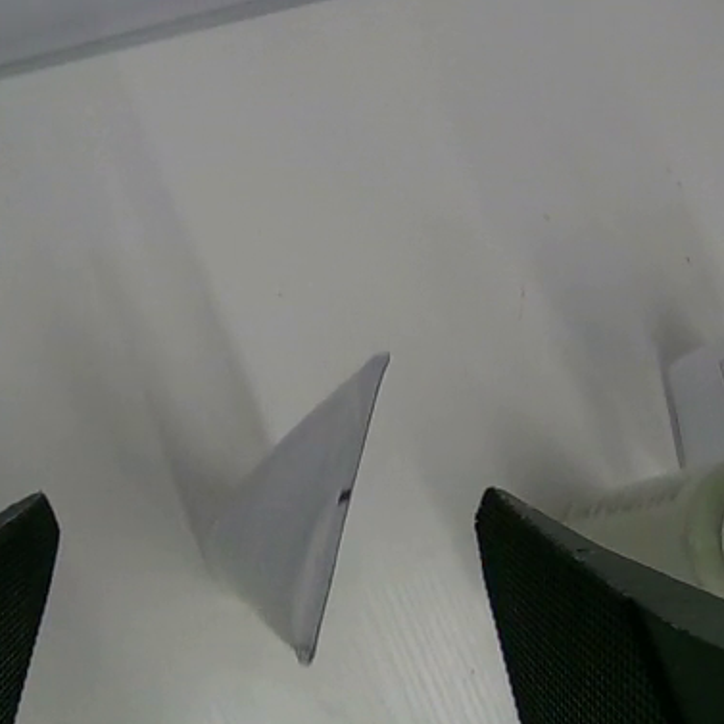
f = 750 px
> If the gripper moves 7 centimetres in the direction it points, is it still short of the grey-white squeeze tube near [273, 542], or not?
No
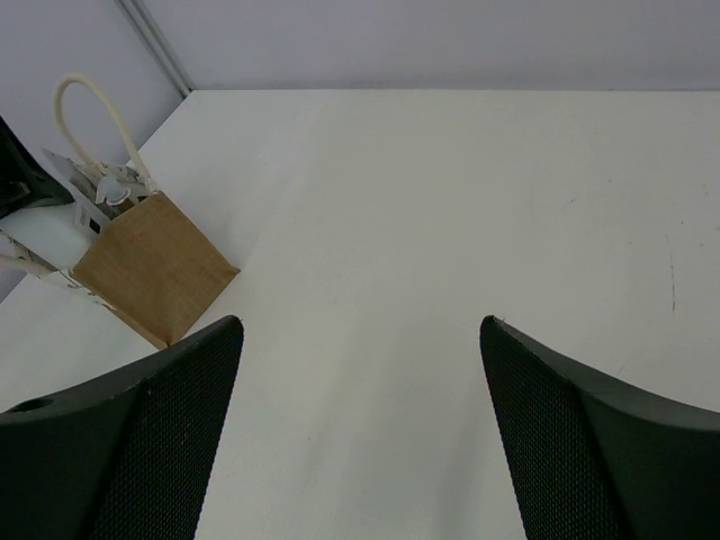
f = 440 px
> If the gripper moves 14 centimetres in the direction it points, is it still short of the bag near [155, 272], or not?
Yes
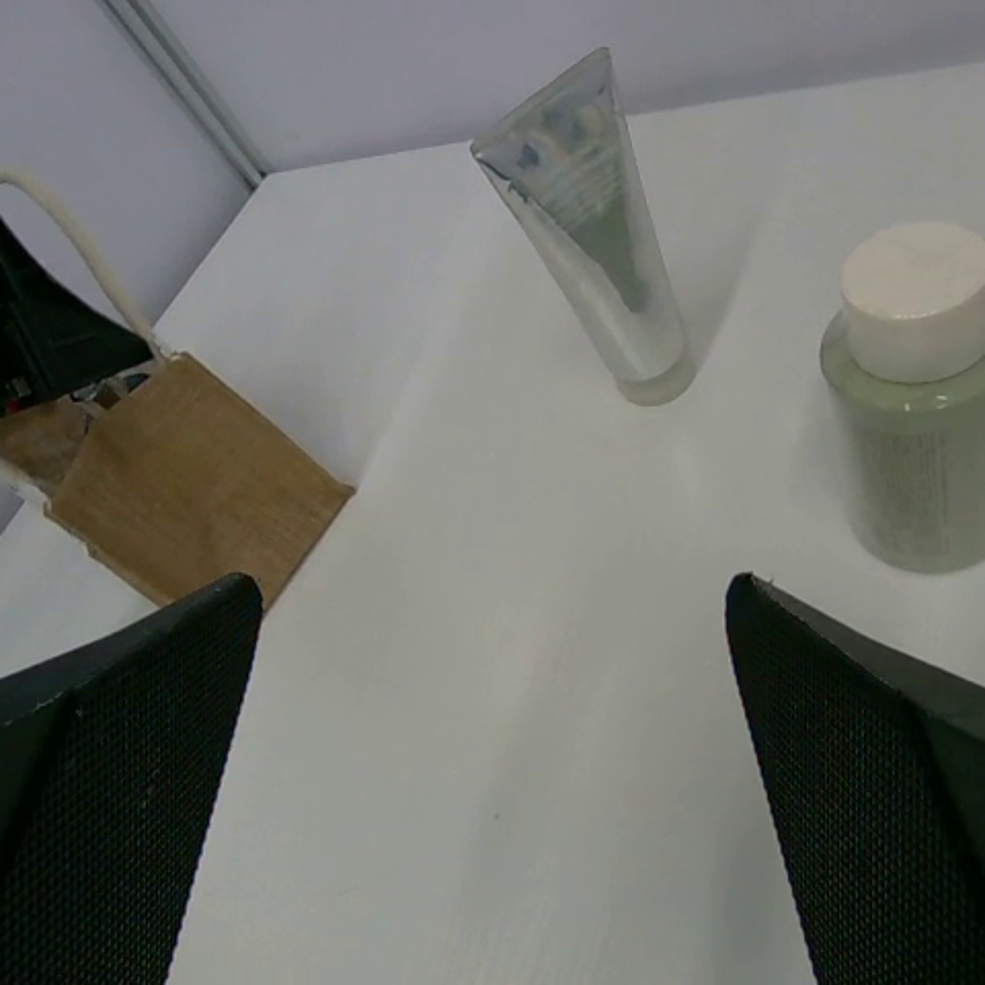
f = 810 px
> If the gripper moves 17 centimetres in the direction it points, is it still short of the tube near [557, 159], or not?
Yes
